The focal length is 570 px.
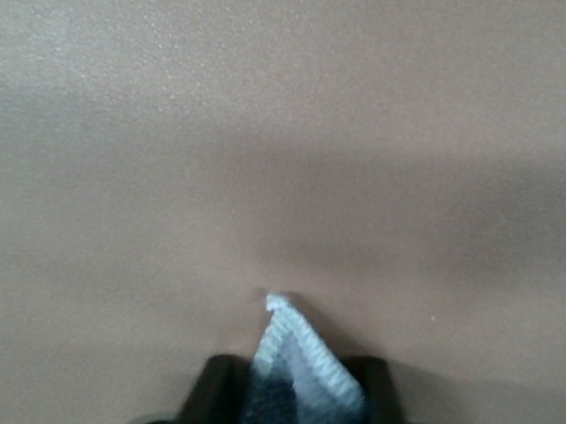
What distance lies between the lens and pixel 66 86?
0.153 meters

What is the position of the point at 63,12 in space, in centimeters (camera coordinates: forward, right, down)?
(15.0, -5.7, -5.2)

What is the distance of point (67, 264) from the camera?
160 millimetres

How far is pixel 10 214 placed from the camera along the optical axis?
16.0 cm

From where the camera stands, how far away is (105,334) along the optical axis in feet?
0.528

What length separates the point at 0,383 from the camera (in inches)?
6.57

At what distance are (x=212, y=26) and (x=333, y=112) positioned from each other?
0.038 meters

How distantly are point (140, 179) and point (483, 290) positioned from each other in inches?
3.75

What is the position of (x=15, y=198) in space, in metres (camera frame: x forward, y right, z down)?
(0.159, -0.072, -0.004)

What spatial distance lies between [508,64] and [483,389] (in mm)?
86

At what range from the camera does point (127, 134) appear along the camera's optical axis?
15.2cm

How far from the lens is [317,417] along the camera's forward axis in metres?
0.141

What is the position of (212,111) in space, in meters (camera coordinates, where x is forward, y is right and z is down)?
(0.149, -0.018, -0.026)

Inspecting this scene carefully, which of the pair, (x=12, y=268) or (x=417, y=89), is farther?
(x=12, y=268)

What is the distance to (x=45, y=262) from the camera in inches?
6.31

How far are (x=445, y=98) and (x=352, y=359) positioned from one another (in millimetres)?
72

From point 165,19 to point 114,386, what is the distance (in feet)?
0.329

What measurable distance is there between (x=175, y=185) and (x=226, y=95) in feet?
0.090

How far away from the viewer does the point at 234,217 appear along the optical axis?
0.498 ft
